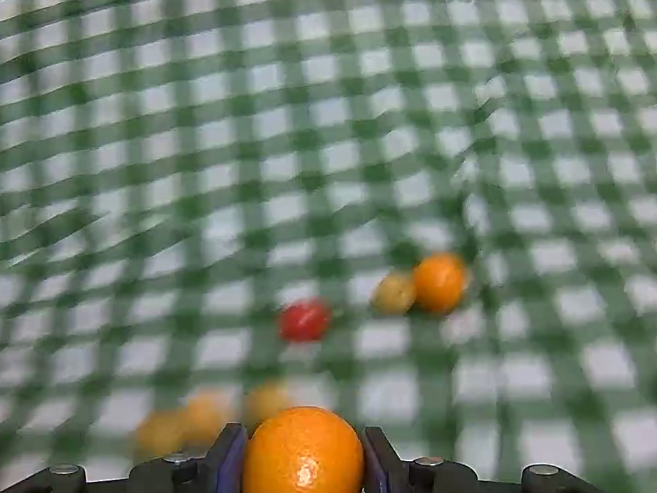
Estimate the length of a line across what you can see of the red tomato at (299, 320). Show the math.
Actual size: about 3.3 cm
Edges: (280, 320), (329, 320)
Size in the image = 329 - 280 = 49 px
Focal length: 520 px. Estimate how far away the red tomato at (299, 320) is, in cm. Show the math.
Distance = focal length * actual size / size in the image = 520 * 3.3 / 49 = 35.0 cm
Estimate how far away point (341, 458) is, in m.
0.123
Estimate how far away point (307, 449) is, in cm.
12.3
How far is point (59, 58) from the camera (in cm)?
50.6
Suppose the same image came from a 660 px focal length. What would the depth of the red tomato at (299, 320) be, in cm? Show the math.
Distance = focal length * actual size / size in the image = 660 * 3.3 / 49 = 44.4 cm
